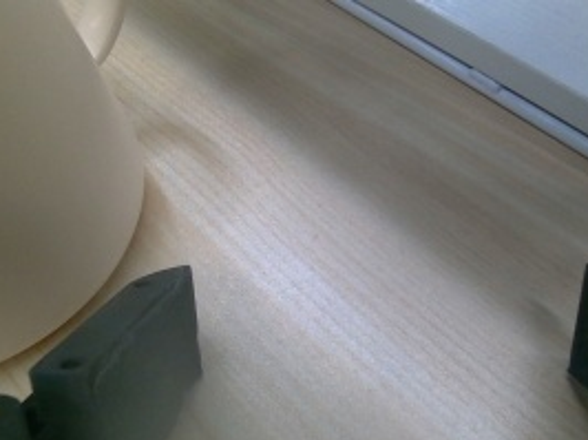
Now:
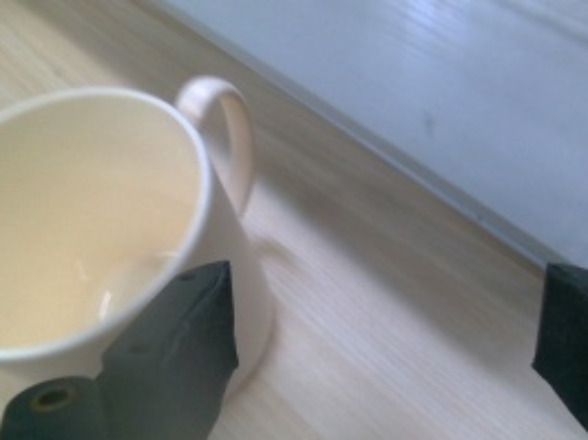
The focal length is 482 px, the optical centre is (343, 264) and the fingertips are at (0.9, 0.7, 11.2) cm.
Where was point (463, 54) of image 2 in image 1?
out of view
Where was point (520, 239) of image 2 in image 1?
[565, 112]
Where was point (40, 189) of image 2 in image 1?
out of view
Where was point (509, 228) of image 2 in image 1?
[548, 93]
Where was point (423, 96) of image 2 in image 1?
out of view
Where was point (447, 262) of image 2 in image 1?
[445, 150]
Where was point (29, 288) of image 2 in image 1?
out of view
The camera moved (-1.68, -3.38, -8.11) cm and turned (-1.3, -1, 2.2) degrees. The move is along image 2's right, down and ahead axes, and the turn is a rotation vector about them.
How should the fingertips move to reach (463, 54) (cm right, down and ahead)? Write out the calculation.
In image 1: out of view, so can't triangulate
Depth ≈ 24.8 cm
Right of the camera = (x - centre x) * depth / focal length = (463 - 343) * 24.8 / 482 = 6.2 cm
Down from the camera = (y - centre y) * depth / focal length = (54 - 264) * 24.8 / 482 = -10.8 cm
Offset = (right, down, depth) - fingertips = (6.2, -10.8, 24.8) - (0.9, 0.7, 11.2) = (5.3, -11.5, 13.6) cm
Between the fingers? no
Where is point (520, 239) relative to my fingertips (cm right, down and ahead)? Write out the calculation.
In image 1: (565, 112)
Lens distortion: small
Without the rotation = (565, 112) rotated by (1.3, 1, -2.2) degrees = (571, 90)
Disparity in y = 90 - 239 = -149 px
Pixels from centre = 90 - 264 = -174 px
Depth = (focal length * move down - pixels from centre * move ahead) / disparity = (482 * (-3.38) - (-174) * (-8.11)) / (-149) = (-1629.16 - 1411.14) / (-149) = -3040.3 / (-149) = 20.4 cm
Right of the camera = (x - centre x) * depth / focal length = (520 - 343) * 20.4 / 482 = 7.5 cm
Down from the camera = (y - centre y) * depth / focal length = (239 - 264) * 20.4 / 482 = -1.1 cm
Offset = (right, down, depth) - fingertips = (7.5, -1.1, 20.4) - (0.9, 0.7, 11.2) = (6.6, -1.8, 9.2) cm
Between the fingers? no
